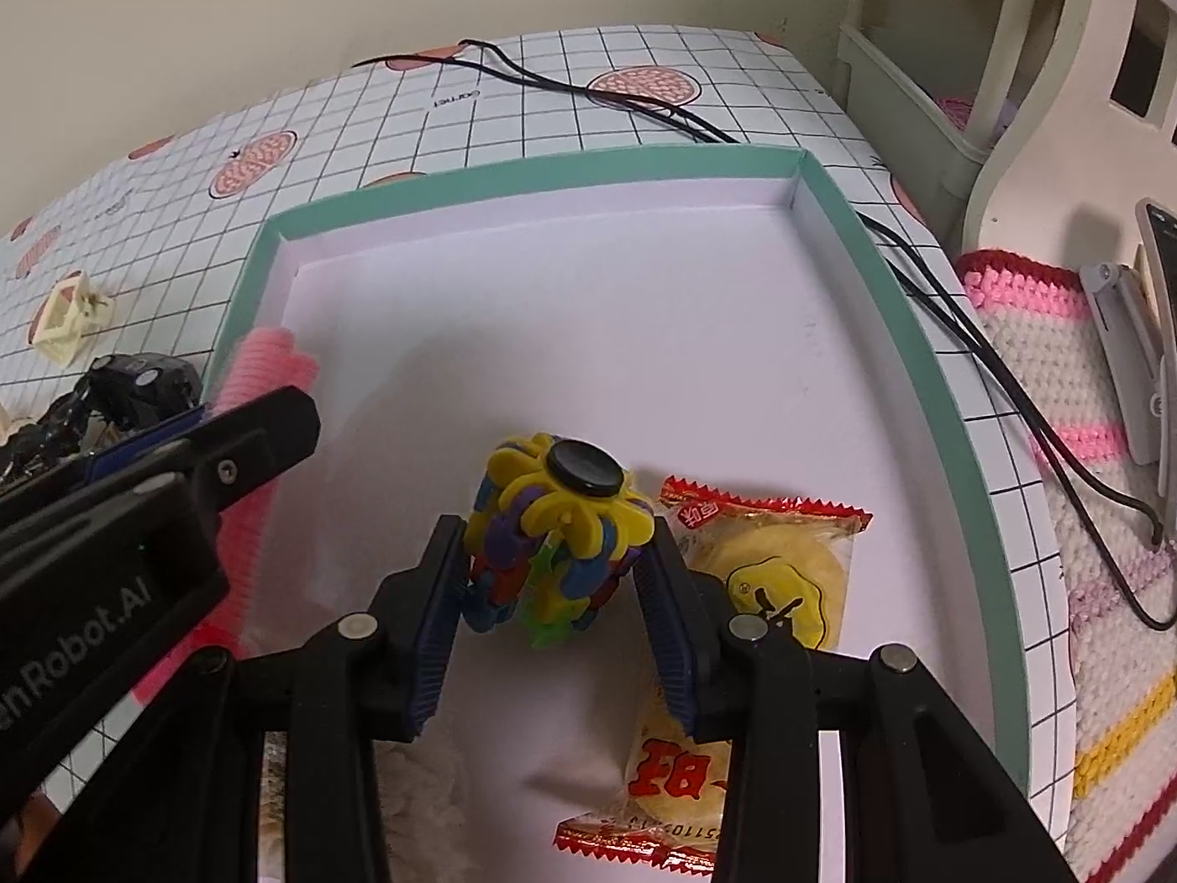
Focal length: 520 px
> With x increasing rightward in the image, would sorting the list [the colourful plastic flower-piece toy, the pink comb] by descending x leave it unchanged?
Yes
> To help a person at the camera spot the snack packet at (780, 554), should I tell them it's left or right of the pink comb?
Right
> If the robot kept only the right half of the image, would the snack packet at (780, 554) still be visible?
Yes
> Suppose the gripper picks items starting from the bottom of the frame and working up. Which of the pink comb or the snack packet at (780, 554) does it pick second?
The pink comb
